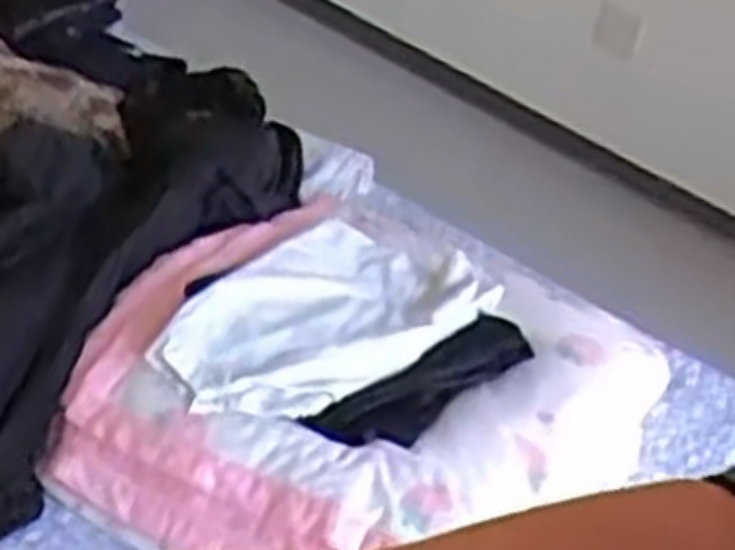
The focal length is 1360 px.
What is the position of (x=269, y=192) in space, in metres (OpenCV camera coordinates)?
(-0.115, -0.096, 1.587)

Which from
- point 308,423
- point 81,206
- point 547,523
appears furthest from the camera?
point 81,206

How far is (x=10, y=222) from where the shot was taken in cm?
139.7

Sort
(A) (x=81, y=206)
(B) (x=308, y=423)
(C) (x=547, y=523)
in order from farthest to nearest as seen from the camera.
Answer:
(A) (x=81, y=206) → (B) (x=308, y=423) → (C) (x=547, y=523)

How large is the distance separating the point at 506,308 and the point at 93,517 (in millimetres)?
466

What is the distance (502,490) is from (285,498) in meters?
0.19

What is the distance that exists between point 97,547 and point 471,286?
45.3cm

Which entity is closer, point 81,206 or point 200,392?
point 200,392

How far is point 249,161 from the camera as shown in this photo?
158.5 centimetres

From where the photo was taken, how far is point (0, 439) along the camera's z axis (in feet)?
4.05

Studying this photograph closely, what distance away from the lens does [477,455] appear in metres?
1.21

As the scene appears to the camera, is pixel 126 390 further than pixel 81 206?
No

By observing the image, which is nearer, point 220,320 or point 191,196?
point 220,320

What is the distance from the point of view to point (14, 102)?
1.66 meters

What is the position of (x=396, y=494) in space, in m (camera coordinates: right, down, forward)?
(0.025, 0.185, 1.140)

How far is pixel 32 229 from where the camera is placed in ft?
4.59

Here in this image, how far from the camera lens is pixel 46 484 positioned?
1281 millimetres

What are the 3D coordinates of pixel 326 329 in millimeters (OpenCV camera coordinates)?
(-39, 52, 1290)

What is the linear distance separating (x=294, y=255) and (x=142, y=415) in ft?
0.87

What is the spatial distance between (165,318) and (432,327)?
0.26 metres

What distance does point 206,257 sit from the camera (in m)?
1.38

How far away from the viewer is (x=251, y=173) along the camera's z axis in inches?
62.28
